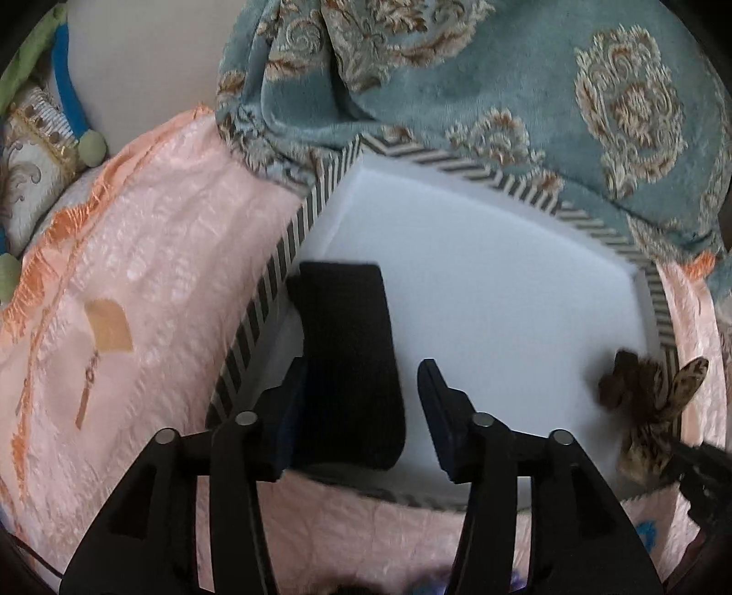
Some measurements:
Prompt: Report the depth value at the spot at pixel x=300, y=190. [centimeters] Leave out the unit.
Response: 21.2

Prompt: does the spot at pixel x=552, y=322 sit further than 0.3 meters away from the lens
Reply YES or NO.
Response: NO

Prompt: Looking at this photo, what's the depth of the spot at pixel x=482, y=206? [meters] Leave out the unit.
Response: 0.215

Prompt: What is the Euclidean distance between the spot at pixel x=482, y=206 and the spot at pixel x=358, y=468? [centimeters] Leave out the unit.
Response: 21.4

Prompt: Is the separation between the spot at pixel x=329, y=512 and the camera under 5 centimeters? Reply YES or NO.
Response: NO

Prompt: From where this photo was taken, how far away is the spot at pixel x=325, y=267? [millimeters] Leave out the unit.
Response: 162

